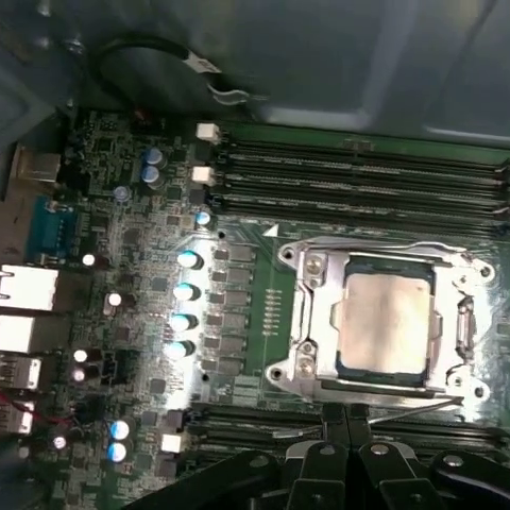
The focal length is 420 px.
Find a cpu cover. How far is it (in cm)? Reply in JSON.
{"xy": [454, 318], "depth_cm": 19.2}
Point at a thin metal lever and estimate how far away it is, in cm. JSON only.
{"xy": [426, 408], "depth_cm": 19.1}
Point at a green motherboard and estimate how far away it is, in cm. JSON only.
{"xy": [138, 267], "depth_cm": 19.6}
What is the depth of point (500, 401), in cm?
19.4
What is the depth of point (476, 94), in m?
0.168
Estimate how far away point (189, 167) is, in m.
0.203
